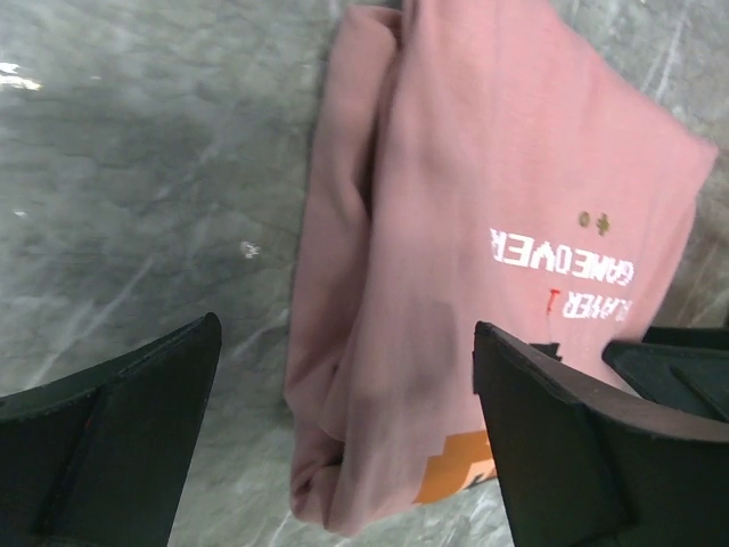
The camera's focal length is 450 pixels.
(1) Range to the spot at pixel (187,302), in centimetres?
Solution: 15.8 centimetres
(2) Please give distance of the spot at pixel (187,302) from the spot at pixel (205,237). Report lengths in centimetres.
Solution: 2.4 centimetres
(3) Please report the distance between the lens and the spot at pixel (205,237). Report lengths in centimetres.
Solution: 15.5 centimetres
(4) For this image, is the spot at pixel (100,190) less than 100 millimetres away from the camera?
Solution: no
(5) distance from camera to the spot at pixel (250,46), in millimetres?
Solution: 145 millimetres
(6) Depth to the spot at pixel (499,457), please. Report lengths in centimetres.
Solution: 11.9 centimetres
